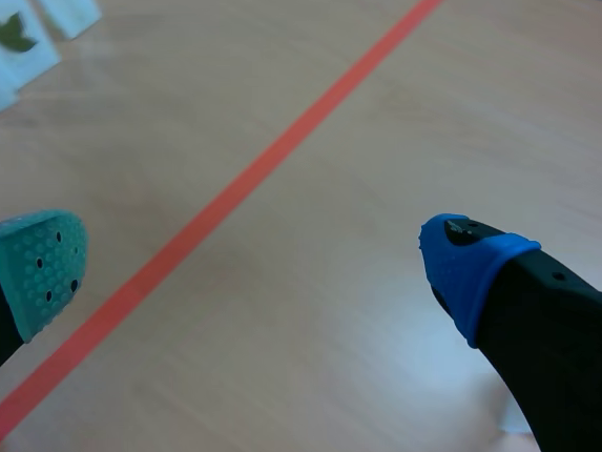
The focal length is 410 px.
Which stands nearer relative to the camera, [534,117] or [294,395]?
[294,395]

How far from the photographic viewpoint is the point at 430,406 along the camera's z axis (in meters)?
0.267

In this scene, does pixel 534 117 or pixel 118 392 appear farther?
pixel 534 117

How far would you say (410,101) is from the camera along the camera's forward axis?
41.1 centimetres

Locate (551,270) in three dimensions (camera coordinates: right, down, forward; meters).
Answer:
(0.048, 0.009, 0.079)

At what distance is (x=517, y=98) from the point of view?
411mm

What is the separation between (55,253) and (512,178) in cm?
36.3

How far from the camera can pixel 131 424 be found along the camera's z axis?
0.263 m

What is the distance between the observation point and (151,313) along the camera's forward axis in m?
0.301

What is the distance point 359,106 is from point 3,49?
35.2cm

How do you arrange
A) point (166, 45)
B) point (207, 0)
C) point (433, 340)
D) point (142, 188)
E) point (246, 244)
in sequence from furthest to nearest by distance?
point (207, 0) → point (166, 45) → point (142, 188) → point (246, 244) → point (433, 340)

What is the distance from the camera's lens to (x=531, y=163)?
0.368m

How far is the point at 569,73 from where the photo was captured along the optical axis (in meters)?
0.429

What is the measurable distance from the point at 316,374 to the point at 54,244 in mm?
218

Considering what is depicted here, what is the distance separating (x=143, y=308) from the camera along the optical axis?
304 millimetres

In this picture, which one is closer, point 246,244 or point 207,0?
point 246,244

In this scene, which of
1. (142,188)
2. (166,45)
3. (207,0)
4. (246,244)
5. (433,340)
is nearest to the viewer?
(433,340)

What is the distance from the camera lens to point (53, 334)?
294 millimetres

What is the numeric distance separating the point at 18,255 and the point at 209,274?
0.234 meters

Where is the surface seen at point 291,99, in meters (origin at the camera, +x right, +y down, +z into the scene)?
(-0.010, -0.128, 0.415)

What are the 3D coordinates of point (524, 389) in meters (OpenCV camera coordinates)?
(0.044, 0.032, 0.081)

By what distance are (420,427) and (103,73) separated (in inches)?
17.85

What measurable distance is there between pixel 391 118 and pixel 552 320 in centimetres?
35.0
